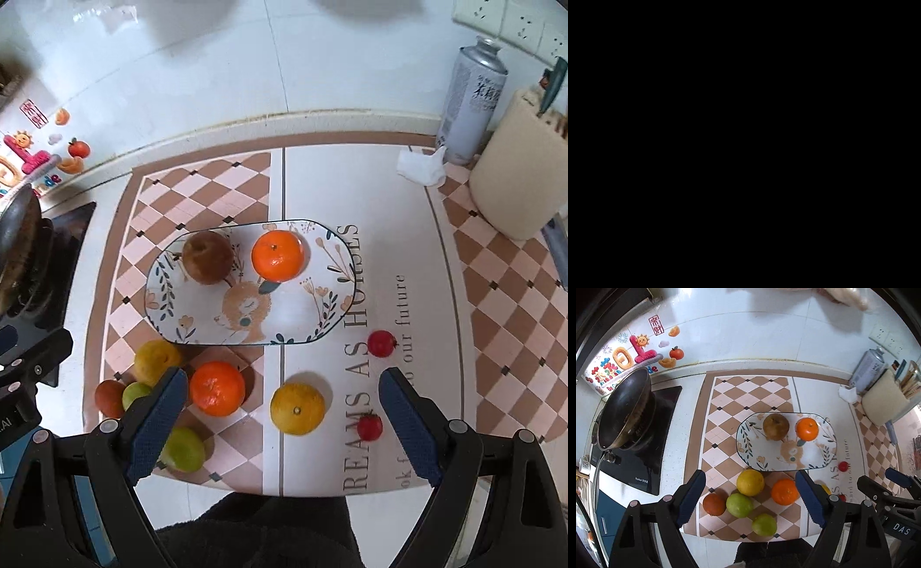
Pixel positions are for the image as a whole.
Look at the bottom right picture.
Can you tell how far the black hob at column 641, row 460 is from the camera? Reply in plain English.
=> The depth of the black hob at column 641, row 460 is 0.33 metres.
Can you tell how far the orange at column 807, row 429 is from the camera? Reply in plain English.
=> The depth of the orange at column 807, row 429 is 0.31 metres.
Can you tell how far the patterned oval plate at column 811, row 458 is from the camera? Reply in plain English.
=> The depth of the patterned oval plate at column 811, row 458 is 0.32 metres.
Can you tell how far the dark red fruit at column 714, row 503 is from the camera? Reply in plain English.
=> The depth of the dark red fruit at column 714, row 503 is 0.25 metres.
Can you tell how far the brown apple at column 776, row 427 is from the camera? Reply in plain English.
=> The depth of the brown apple at column 776, row 427 is 0.30 metres.
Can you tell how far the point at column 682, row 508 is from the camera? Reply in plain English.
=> The depth of the point at column 682, row 508 is 0.07 metres.
